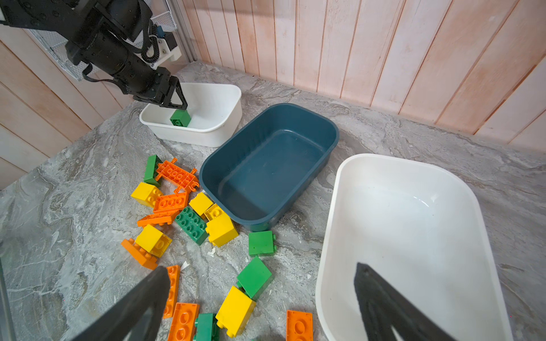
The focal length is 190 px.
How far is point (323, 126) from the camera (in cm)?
36.5
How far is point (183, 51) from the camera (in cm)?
77.5
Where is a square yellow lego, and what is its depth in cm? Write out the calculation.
Pixel: (152, 240)
Edge pixels: (141, 232), (165, 249)
Span in the image = sqrt((165 - 141)^2 + (249 - 232)^2) = 29 px
Physical span: about 4.8 cm
Depth = focal length * physical span / span in the image = 190 * 4.8 / 29 = 31.4 cm
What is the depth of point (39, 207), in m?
0.437
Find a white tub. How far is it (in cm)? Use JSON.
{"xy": [215, 110], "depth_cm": 53.8}
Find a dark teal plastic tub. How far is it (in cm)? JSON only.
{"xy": [258, 172], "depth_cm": 38.8}
